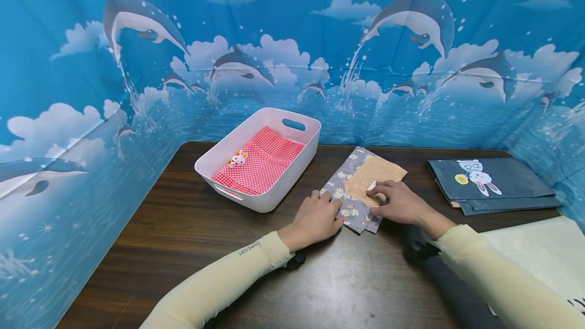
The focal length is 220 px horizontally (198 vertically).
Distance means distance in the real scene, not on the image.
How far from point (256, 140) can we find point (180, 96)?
0.809 ft

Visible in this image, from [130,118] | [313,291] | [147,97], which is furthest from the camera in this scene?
[147,97]

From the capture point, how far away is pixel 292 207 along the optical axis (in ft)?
1.745

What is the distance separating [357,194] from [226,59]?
0.483m

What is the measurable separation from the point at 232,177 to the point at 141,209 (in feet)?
0.802

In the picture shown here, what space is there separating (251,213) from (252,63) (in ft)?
1.337

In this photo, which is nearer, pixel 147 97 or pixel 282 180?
pixel 282 180

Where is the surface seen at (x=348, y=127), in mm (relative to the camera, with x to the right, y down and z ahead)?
(151, -121, 670)

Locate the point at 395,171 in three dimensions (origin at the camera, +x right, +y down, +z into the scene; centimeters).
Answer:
(25.8, 2.6, 58.4)

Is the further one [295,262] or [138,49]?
[138,49]

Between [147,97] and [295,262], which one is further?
[147,97]

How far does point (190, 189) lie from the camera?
0.603 m

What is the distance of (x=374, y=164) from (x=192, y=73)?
536 mm

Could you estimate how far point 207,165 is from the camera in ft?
1.728

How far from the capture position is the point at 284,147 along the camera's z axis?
26.72 inches

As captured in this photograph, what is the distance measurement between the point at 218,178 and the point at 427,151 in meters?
0.615

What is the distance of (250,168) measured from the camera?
60.7 centimetres

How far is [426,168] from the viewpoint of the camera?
623mm

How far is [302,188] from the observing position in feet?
1.871

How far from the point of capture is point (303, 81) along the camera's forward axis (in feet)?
1.850

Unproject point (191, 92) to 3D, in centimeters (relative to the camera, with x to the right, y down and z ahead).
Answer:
(-29.1, -21.0, 58.6)

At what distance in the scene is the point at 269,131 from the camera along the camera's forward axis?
68.4 centimetres

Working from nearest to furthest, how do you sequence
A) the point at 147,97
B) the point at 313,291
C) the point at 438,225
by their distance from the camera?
the point at 438,225 < the point at 313,291 < the point at 147,97
